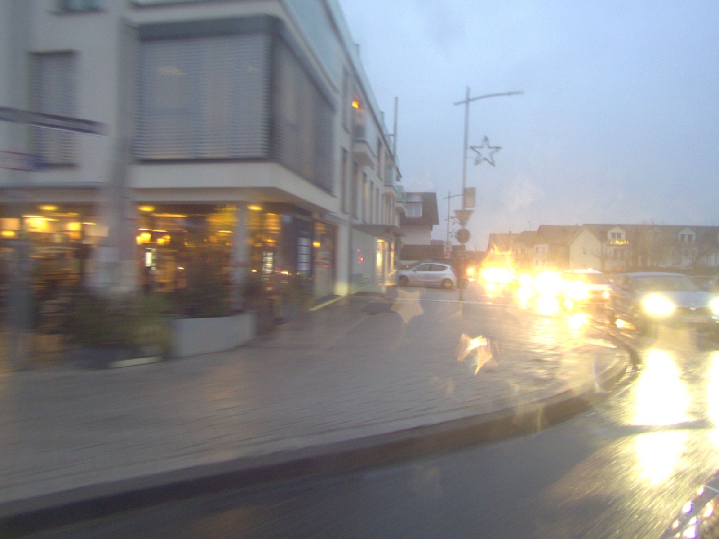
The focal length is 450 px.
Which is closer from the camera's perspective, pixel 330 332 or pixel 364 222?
pixel 330 332

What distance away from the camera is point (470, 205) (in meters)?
18.3

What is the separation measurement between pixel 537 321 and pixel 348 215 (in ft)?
29.3

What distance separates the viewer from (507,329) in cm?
1032

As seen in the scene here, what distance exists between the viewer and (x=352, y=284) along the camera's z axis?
19.4 metres

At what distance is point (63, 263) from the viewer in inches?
217

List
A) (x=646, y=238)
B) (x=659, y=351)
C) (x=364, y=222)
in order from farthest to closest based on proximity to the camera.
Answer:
1. (x=646, y=238)
2. (x=364, y=222)
3. (x=659, y=351)

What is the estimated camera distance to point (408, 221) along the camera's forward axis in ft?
175

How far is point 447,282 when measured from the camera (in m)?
26.5

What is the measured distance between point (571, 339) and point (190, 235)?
9527 millimetres

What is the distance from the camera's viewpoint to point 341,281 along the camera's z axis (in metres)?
17.4

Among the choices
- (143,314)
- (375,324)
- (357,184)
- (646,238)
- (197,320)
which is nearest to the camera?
(143,314)

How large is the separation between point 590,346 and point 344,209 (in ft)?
36.3

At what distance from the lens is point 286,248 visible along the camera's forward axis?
1131 cm

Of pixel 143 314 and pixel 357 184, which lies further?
pixel 357 184

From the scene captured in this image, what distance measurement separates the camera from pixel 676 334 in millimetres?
10528

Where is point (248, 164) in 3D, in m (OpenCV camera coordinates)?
(-2.16, -1.96, 8.63)

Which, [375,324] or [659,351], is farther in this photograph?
[375,324]

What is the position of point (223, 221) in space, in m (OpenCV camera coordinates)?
(-3.25, -1.10, 10.59)

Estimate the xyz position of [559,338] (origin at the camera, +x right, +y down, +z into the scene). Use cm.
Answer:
(417, 139, 936)

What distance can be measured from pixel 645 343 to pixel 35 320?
11.4 m

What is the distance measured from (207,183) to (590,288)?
15746mm

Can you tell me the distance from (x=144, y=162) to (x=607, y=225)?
273ft
